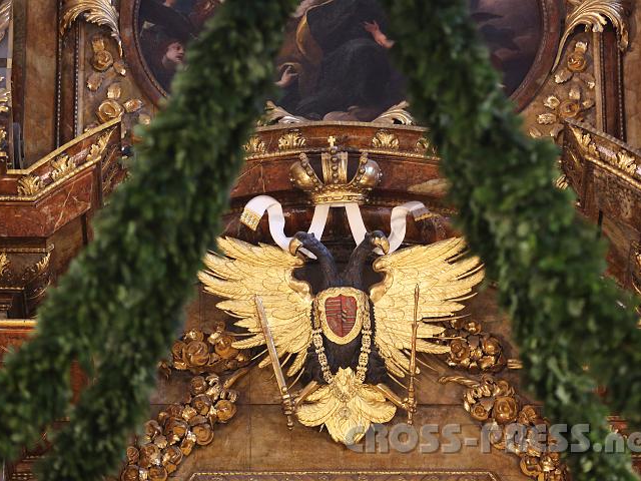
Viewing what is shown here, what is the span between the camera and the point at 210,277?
1216 centimetres

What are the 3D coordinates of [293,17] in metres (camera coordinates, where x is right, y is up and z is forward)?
(-0.21, 1.76, 13.28)

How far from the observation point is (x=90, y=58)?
42.9ft

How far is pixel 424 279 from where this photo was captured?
1213 cm

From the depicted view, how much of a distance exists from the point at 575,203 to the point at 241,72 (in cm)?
529

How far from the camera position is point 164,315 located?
7.75 meters

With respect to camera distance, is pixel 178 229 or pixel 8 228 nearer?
pixel 178 229

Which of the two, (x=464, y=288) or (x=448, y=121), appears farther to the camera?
(x=464, y=288)

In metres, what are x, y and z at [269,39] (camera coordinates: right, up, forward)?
(-0.23, 0.93, 7.78)

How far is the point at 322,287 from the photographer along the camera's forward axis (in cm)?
1217

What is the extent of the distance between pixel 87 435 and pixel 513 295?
207 cm

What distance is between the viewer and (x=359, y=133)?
12.6 m

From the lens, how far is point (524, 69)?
1314cm

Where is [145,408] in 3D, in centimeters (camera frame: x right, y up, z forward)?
(-82, -78, 786)

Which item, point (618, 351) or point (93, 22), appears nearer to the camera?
point (618, 351)

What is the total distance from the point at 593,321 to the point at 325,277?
15.9 feet

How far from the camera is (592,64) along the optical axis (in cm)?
1315

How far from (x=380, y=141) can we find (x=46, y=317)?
5.37m

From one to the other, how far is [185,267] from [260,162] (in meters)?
4.92

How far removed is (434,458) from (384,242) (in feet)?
5.16

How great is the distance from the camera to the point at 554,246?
7.40 m
